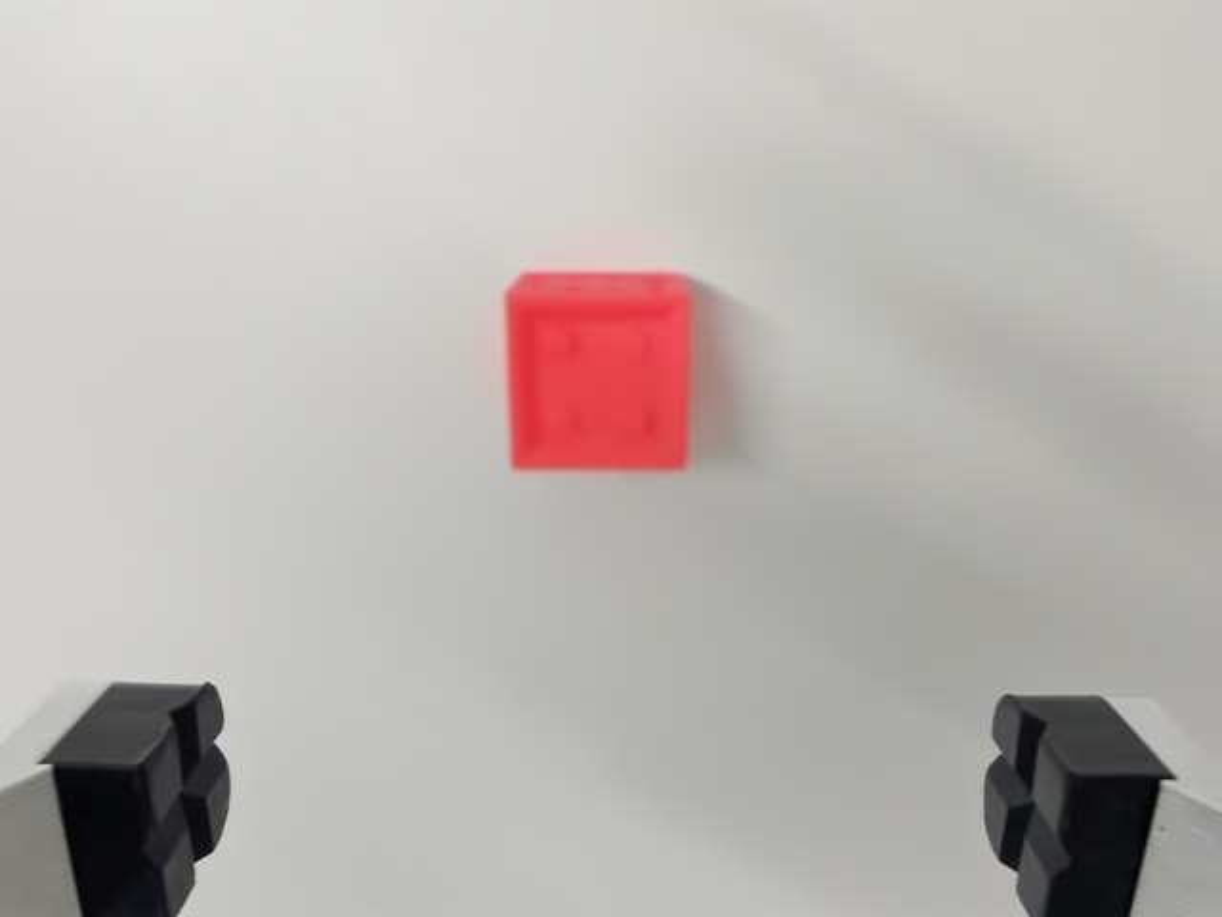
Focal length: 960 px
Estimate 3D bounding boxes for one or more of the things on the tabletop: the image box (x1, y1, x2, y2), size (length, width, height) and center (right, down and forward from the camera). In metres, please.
1. red plastic box: [506, 273, 691, 470], [0.054, 0.052, 0.049], [-0.003, -0.030, 0.302] m

